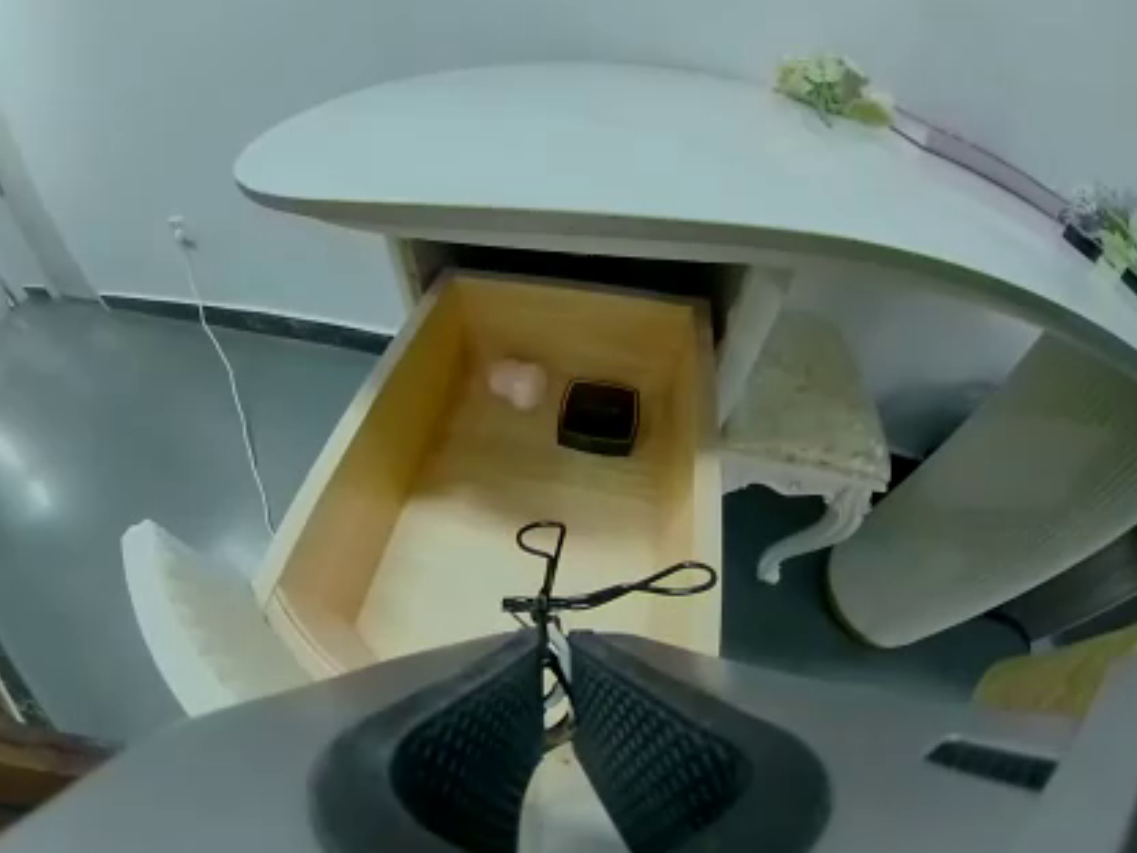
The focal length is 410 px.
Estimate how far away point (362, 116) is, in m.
0.248
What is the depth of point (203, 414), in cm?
109.8
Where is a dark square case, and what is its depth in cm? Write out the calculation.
Position in the image: (599, 414)
Edge pixels: (561, 418), (638, 418)
Size in pixels = 638 - 561 = 77 px
Actual size ≈ 6.3 cm
Distance = focal length × actual size / size in pixels = 410 × 6.3 / 77 = 33.5 cm
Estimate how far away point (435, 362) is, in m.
0.322
